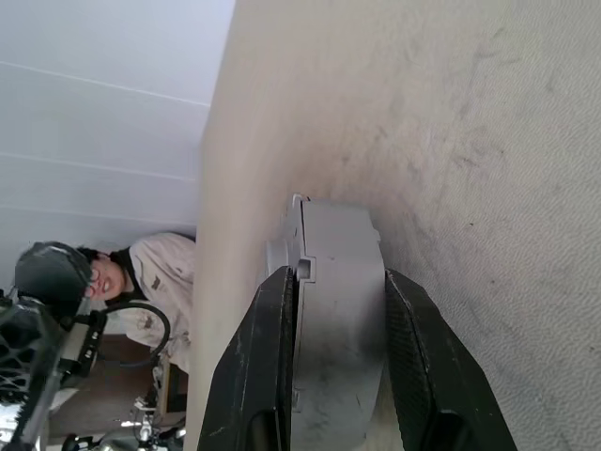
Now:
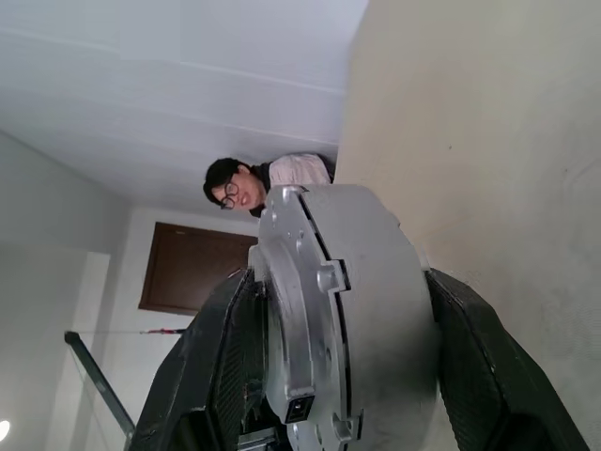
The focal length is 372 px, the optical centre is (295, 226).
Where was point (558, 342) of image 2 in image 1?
hidden
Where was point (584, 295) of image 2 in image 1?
hidden
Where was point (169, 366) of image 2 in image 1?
on the gripper
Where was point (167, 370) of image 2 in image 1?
on the gripper
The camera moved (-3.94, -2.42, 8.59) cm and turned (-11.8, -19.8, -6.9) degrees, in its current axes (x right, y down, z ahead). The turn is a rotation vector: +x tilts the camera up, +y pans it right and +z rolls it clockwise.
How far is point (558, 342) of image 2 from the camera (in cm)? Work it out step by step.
In image 1: hidden, so can't triangulate
Estimated depth ≈ 15.5 cm
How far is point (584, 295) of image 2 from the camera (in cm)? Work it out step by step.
In image 1: hidden, so can't triangulate
Estimated depth ≈ 14.7 cm
